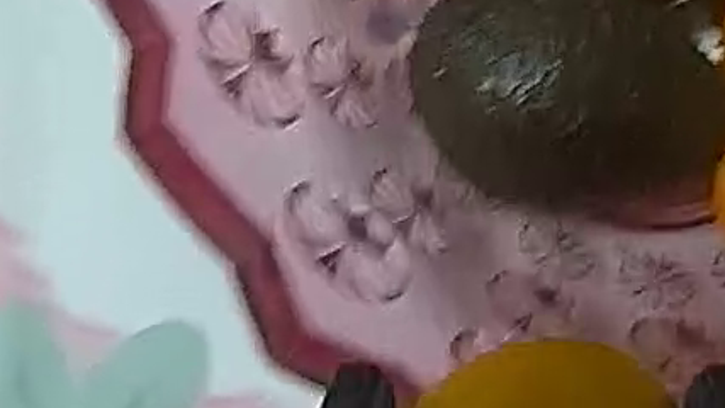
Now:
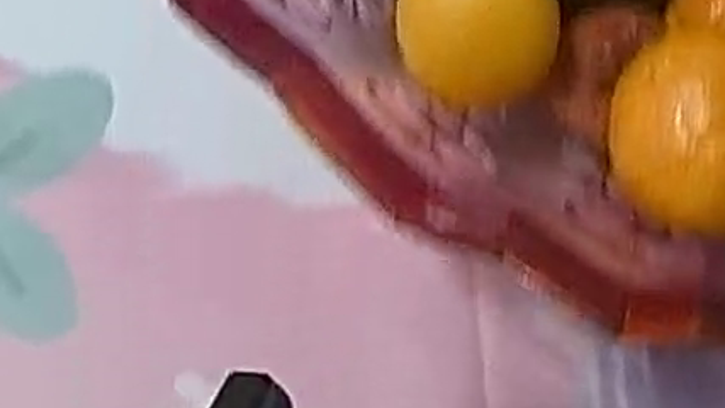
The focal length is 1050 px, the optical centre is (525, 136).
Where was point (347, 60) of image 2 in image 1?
[423, 332]
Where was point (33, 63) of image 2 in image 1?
[123, 323]
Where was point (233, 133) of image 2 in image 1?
hidden
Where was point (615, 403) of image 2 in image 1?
out of view
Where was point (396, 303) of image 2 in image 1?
out of view
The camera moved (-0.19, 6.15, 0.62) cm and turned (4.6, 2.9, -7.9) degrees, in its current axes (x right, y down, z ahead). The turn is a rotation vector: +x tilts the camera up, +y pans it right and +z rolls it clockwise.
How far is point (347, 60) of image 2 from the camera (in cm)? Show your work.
In image 1: (423, 332)
Lens distortion: small
With the camera's turn undone = (423, 332) rotated by (-4.6, -2.9, 7.9) degrees = (334, 402)
Shift in y = 402 - 60 = 342 px
Pixels from centre = 402 - 136 = 266 px
Depth = (focal length * move down - pixels from centre * move ahead) / shift = (1050 * 6.15 - 266 * 0.62) / 342 = (6457.5 - 164.92) / 342 = 6292.58 / 342 = 18.4 cm
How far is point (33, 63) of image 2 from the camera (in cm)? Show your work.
In image 1: (123, 323)
Lens distortion: too large to triangulate
Depth by eye: about 20.9 cm
